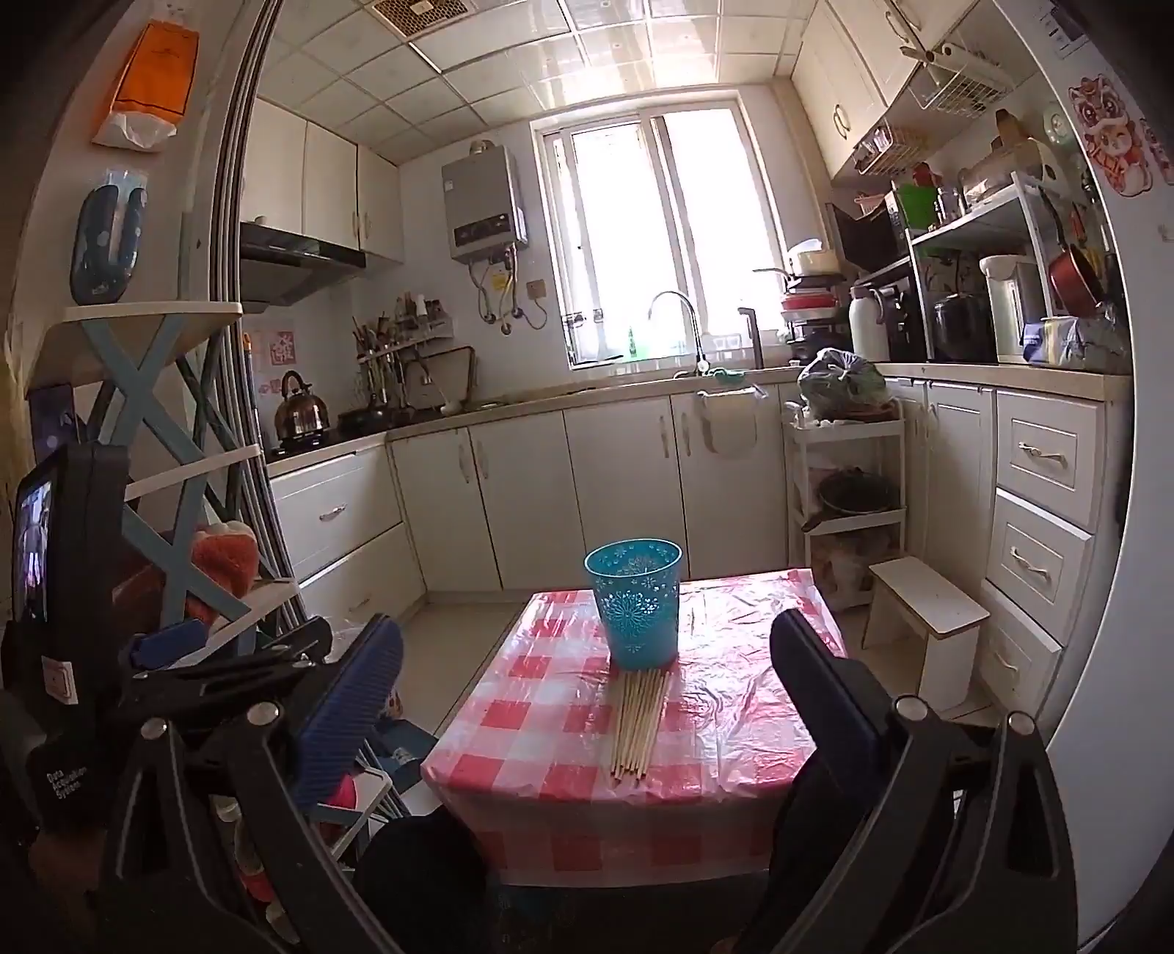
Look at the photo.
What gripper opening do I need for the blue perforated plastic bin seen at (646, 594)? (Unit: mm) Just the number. 114
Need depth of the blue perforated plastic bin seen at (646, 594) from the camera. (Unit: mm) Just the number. 579
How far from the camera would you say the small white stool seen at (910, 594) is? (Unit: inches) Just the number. 34.9
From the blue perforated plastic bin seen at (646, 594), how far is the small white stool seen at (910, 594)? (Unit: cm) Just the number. 79.6
